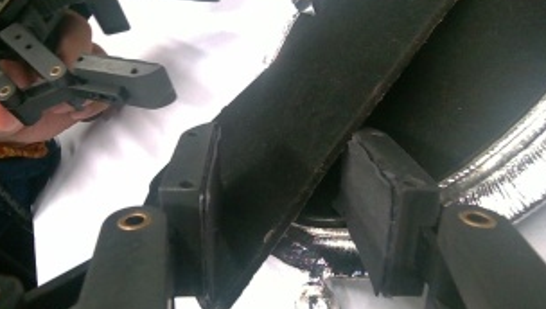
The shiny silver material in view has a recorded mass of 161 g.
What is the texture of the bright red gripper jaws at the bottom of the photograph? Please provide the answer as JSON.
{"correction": "The gripper jaws at the bottom are black, not bright red.", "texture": "mostly smooth, with some rough edges"}
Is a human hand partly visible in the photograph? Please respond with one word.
Yes
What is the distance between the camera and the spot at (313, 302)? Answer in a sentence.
Measured from the camera, the spot at (313, 302) is 0.119 m away.
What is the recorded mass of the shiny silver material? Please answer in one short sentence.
The recorded mass of the shiny silver material is 161 g.
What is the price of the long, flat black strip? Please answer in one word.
Unknown
